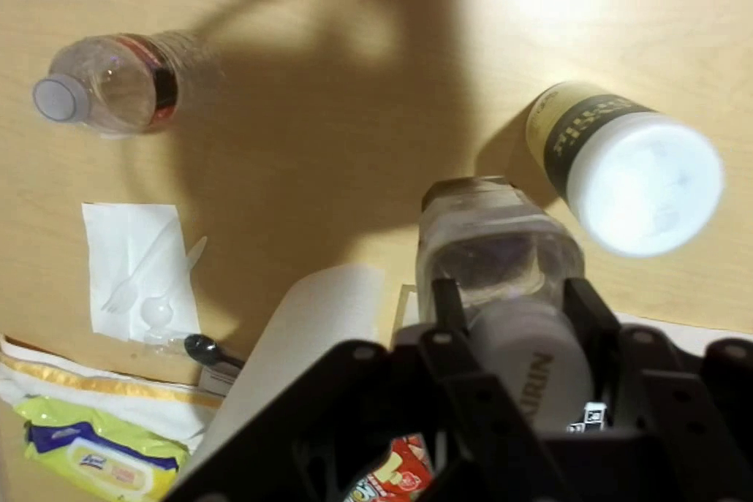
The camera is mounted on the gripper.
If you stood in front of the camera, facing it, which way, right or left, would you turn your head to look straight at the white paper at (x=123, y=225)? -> right
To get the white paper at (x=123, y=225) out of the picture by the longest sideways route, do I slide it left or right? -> right
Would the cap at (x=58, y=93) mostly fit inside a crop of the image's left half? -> yes
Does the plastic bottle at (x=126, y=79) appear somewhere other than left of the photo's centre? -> no
